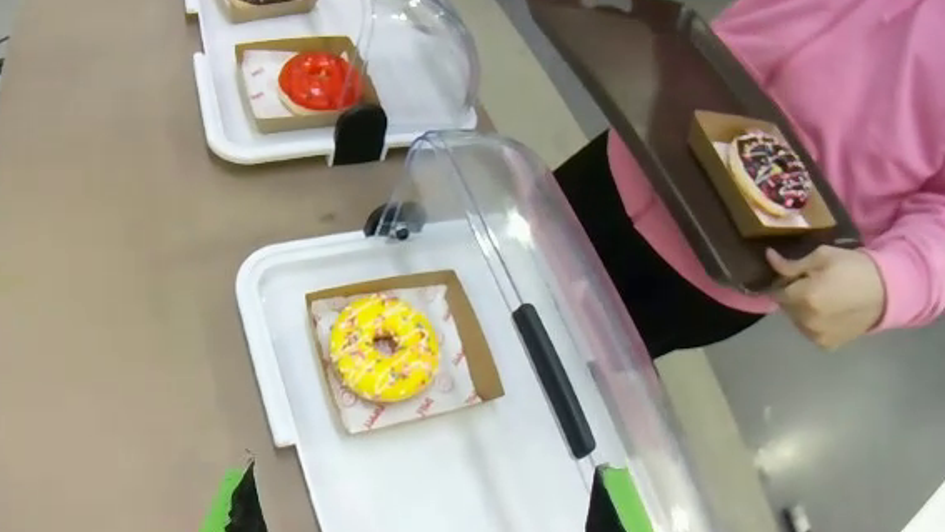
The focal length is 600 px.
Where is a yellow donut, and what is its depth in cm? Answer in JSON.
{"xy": [375, 376], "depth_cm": 48.3}
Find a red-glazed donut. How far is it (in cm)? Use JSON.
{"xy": [317, 80], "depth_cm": 63.1}
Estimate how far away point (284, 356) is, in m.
0.50
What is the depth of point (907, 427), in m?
1.96
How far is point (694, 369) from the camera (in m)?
1.81
